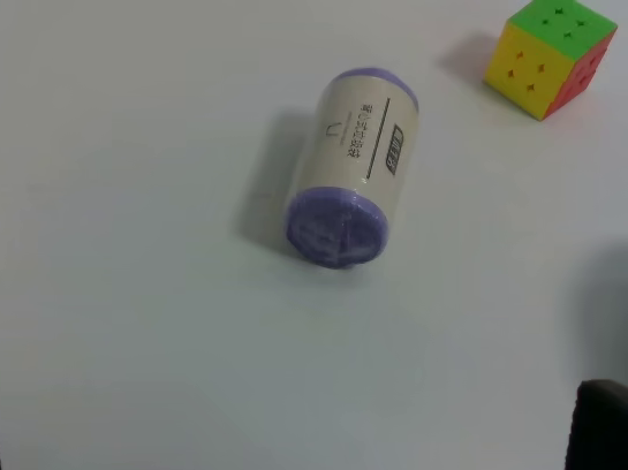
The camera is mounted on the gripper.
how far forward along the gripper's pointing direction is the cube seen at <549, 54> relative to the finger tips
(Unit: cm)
38.9 centimetres forward.

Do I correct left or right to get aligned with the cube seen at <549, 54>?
Hmm, right.

